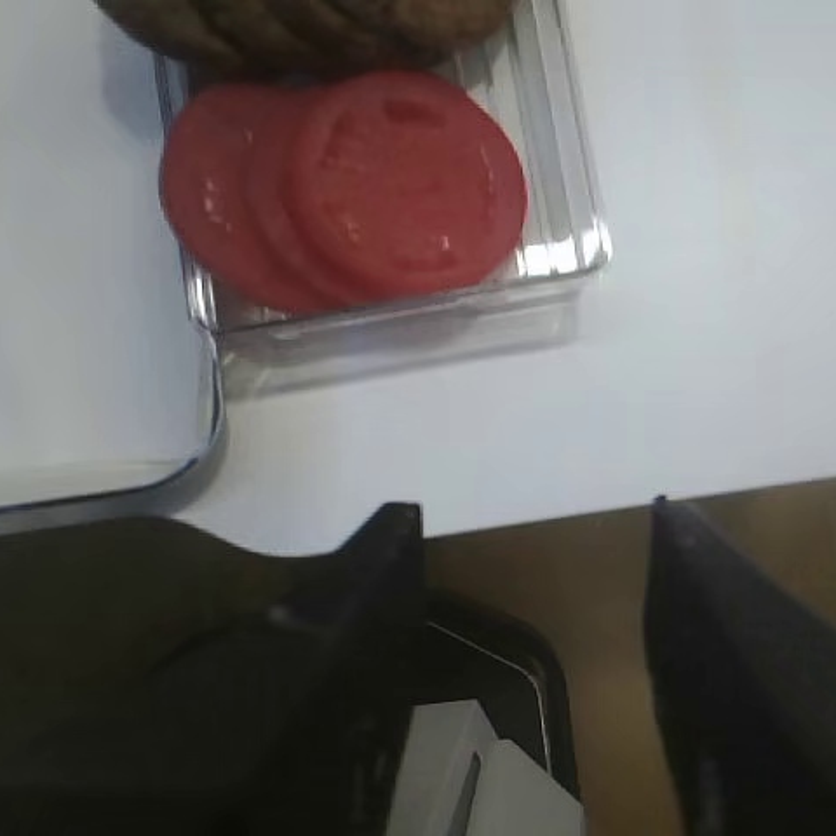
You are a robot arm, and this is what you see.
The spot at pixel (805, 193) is 0 cm above the work surface.
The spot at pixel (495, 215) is 2 cm above the work surface.
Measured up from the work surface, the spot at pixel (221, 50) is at 5 cm.
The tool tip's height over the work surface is 19 cm.
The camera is 31 cm above the work surface.
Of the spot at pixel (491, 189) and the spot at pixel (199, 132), the spot at pixel (491, 189) is lower.
